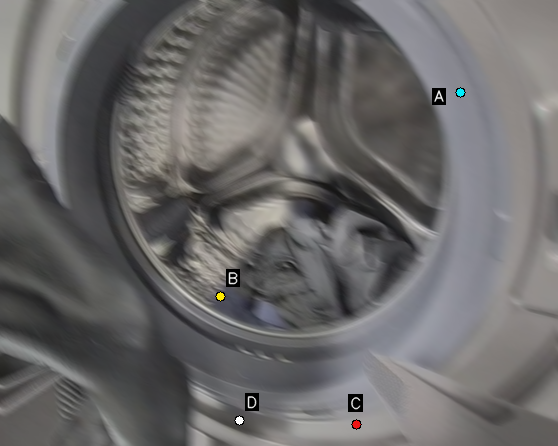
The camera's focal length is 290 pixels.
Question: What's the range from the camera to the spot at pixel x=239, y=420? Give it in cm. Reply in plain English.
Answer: It's about 23.0cm away.

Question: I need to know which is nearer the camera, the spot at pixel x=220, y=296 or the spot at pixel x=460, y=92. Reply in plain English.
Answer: The closer one is the spot at pixel x=460, y=92.

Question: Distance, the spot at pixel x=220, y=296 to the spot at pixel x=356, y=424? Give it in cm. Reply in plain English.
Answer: I get 29.4cm.

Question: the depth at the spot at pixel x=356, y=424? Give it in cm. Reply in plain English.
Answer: Somewhere near 18.0cm.

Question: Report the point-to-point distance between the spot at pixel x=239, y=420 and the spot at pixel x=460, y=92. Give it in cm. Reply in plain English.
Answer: Best guess: 28.6cm.

